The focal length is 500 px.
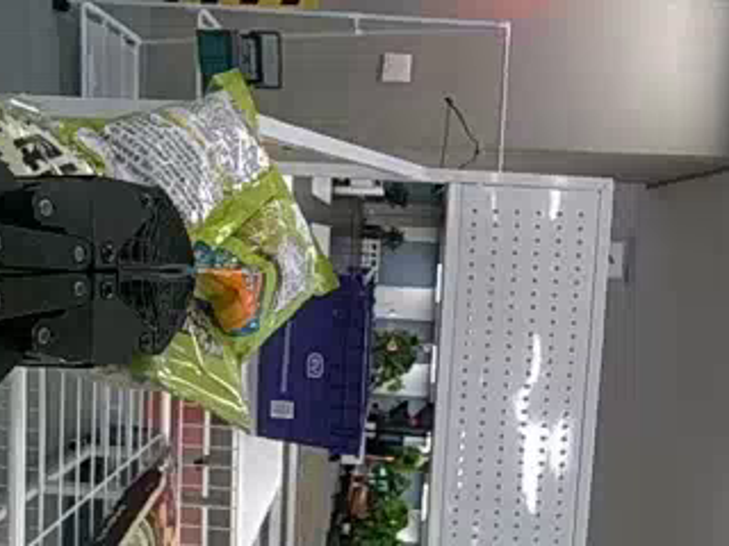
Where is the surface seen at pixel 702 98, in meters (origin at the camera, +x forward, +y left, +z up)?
(2.132, -1.470, 0.758)

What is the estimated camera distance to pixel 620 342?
3209 mm

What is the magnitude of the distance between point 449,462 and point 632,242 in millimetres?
2996

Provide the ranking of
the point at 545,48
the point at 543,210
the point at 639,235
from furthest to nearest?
1. the point at 639,235
2. the point at 545,48
3. the point at 543,210

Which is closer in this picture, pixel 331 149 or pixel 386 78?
pixel 331 149

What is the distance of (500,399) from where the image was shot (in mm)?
607

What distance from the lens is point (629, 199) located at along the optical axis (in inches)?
124.56

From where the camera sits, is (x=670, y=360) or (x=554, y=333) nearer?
(x=554, y=333)

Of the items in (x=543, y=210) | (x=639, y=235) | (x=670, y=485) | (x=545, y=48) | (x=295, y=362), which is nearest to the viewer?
(x=543, y=210)

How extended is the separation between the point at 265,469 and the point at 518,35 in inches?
81.45

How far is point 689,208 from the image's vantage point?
2.522m

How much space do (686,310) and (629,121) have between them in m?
1.042

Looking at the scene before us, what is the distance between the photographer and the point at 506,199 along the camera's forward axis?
57.1 centimetres

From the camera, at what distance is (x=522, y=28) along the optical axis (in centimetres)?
216.7

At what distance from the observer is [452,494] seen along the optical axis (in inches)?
24.17

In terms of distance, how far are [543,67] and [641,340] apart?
1757 millimetres

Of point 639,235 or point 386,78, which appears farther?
point 639,235

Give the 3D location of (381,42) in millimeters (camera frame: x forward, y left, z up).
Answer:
(2213, -77, 1042)

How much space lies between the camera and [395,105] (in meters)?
2.233

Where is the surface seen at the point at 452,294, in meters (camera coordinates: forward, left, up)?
(0.587, -0.104, -0.026)

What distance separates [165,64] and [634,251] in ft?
9.389

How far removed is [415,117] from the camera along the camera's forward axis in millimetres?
2234

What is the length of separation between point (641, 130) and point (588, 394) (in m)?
1.972
